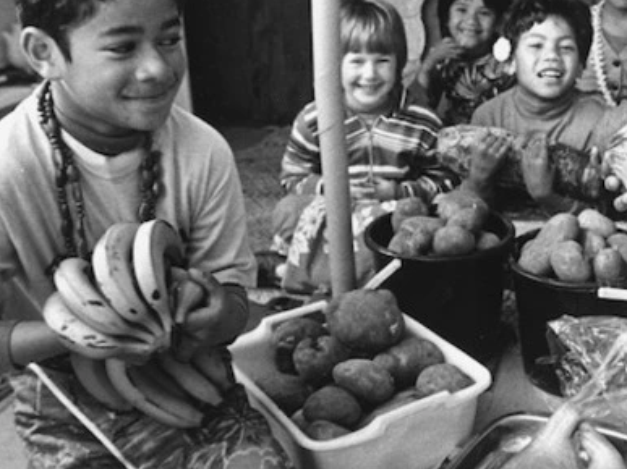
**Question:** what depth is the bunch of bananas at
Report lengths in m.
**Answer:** Seen from the camera, the bunch of bananas lies at a depth of 1.50 metres.

